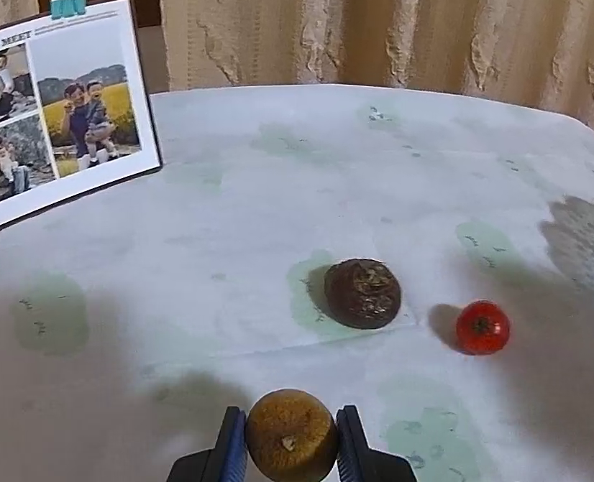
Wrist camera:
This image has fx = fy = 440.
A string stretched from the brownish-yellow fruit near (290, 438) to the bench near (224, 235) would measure 0.180 meters.
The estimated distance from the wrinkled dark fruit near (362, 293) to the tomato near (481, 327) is 0.061 meters.
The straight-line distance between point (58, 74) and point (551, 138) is 0.517 meters.
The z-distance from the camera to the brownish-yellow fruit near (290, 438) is 0.103 meters.
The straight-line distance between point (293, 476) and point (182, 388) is 0.093 meters.
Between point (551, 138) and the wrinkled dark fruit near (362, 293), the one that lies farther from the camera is point (551, 138).
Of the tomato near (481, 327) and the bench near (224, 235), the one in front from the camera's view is the tomato.
